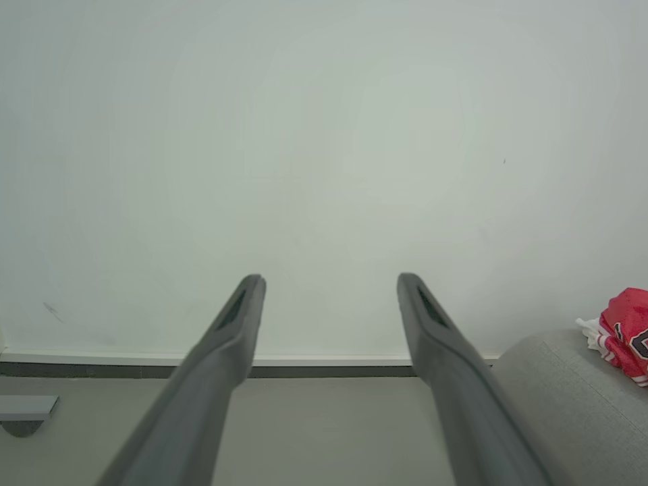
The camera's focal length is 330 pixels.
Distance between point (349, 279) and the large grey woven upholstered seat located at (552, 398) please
16.3 in
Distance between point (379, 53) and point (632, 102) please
22.6 in
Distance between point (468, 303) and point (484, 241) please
6.6 in
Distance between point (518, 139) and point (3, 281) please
40.5 in
